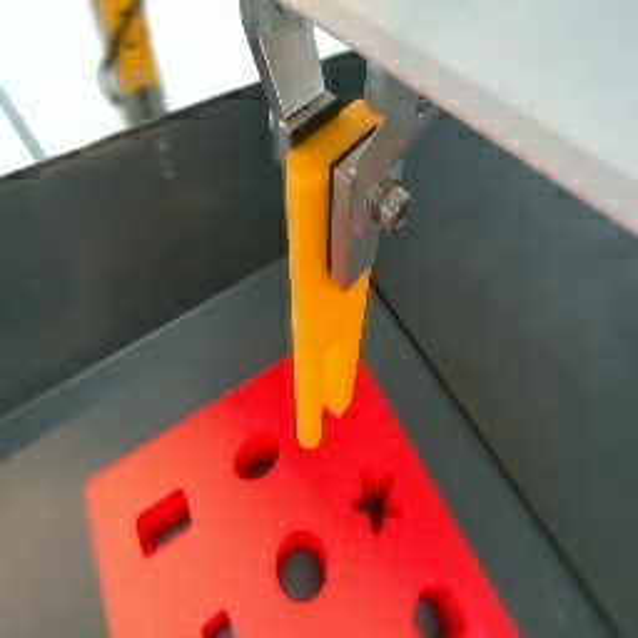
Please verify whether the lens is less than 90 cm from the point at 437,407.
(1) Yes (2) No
(1)

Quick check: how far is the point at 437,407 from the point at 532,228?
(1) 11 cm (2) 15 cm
(2)

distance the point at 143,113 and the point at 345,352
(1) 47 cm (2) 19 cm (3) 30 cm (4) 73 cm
(3)

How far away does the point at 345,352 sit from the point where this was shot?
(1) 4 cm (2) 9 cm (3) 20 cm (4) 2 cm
(3)

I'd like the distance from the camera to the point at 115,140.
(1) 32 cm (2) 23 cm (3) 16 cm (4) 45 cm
(1)

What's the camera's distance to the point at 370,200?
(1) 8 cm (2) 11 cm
(2)

